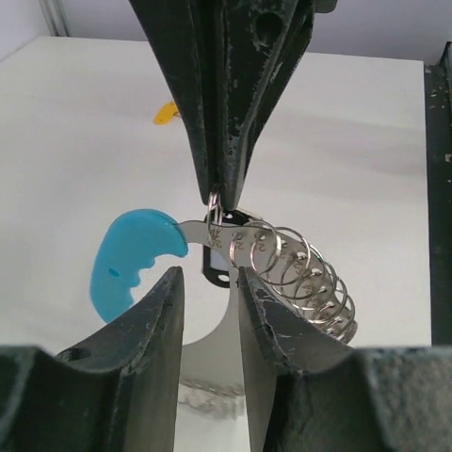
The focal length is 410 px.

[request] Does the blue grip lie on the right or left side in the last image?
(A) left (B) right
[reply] A
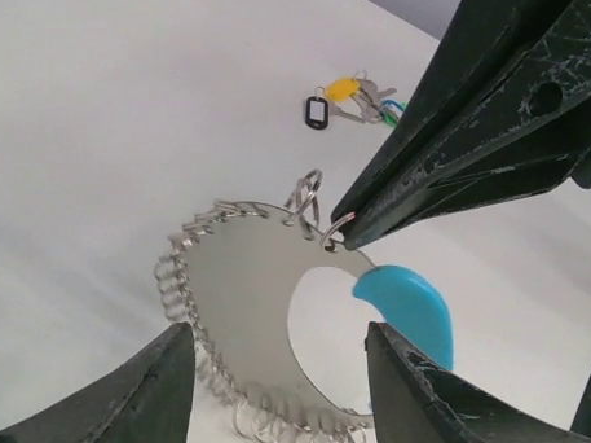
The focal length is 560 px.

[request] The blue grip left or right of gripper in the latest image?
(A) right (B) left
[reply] A
